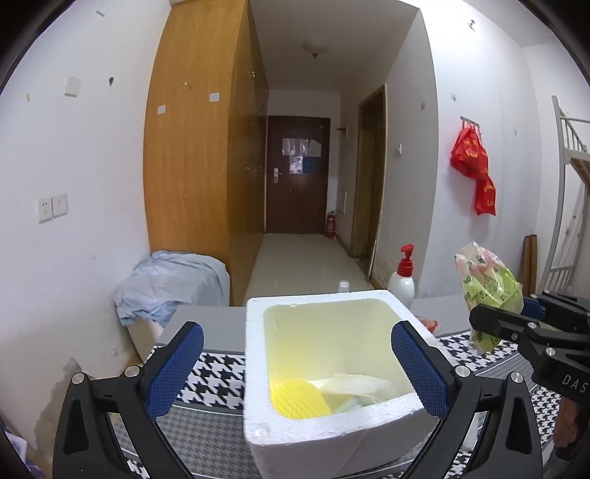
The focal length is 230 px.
**Range to pixel column 143, row 111?
a: 58 cm b: 35 cm c: 97 cm d: 161 cm**
c: 97 cm

**farther from camera: pixel column 303, row 214 or pixel column 438, row 130?
a: pixel column 438, row 130 b: pixel column 303, row 214**
b: pixel column 303, row 214

**Compare the depth of pixel column 290, row 82 and pixel column 158, row 136; which is closer to the camera?
a: pixel column 158, row 136 b: pixel column 290, row 82**
a: pixel column 158, row 136

**the depth at pixel column 461, row 189?
a: 49 cm b: 76 cm c: 182 cm d: 117 cm**
d: 117 cm

**How far from the camera would you say pixel column 460, row 339 is?
a: 13 cm b: 65 cm c: 38 cm d: 22 cm**
c: 38 cm

